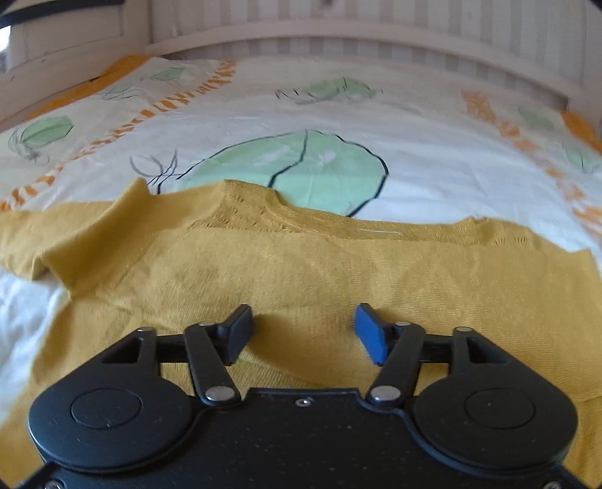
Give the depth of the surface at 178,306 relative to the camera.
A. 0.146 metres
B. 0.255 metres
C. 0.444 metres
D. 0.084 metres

A

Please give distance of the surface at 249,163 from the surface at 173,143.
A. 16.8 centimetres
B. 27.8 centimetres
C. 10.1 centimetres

A

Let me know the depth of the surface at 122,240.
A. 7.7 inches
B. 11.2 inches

A

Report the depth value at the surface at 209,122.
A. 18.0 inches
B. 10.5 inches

A

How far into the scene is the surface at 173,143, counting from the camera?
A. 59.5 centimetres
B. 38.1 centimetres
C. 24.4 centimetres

B

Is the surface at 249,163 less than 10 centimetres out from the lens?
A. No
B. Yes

A

